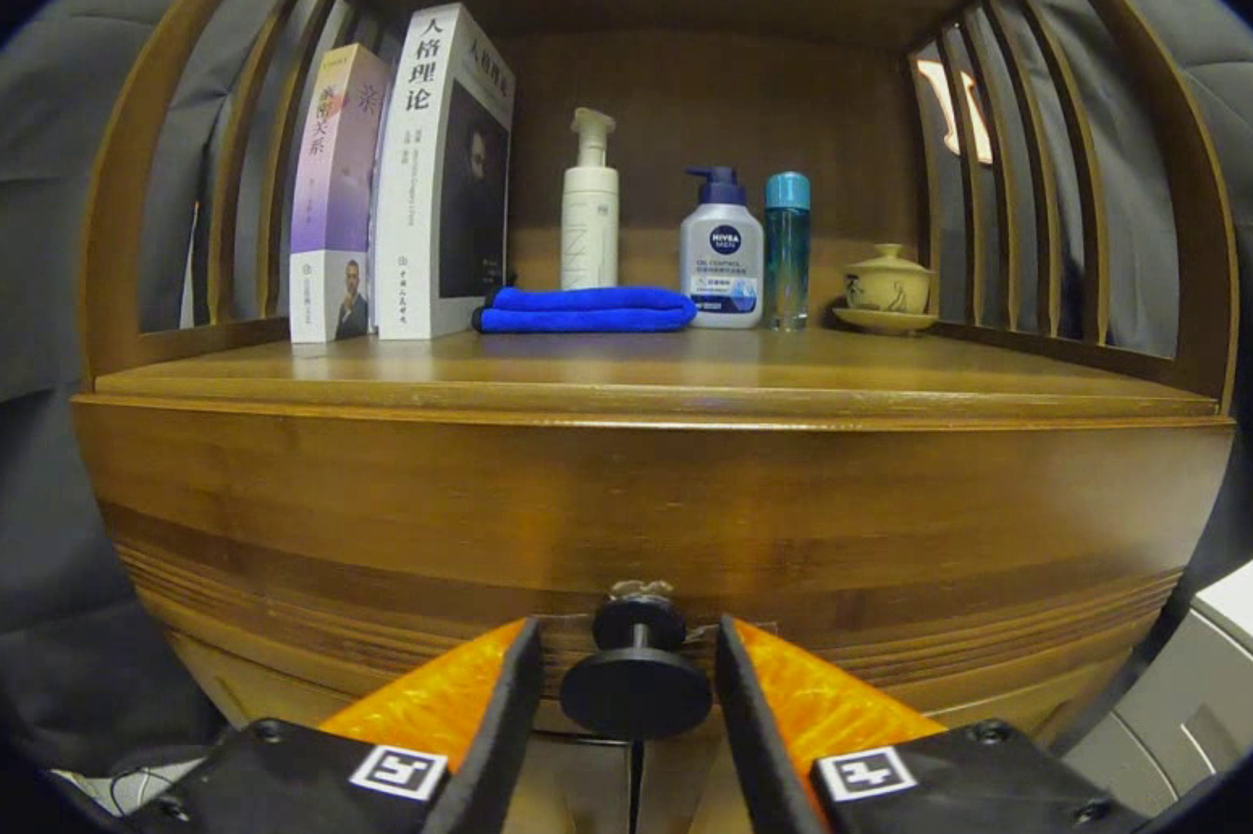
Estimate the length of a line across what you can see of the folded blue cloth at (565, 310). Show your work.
Real size: about 13.4 cm
Edges: (480, 310), (696, 310)
Size in the image = 696 - 480 = 216 px
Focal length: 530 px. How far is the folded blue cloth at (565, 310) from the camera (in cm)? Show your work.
Depth = focal length * real size / size in the image = 530 * 13.4 / 216 = 32.9 cm
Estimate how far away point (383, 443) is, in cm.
13.9
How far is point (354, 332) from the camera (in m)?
0.305
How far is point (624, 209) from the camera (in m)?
0.455
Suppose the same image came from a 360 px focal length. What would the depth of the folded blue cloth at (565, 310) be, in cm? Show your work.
Depth = focal length * real size / size in the image = 360 * 13.4 / 216 = 22.3 cm
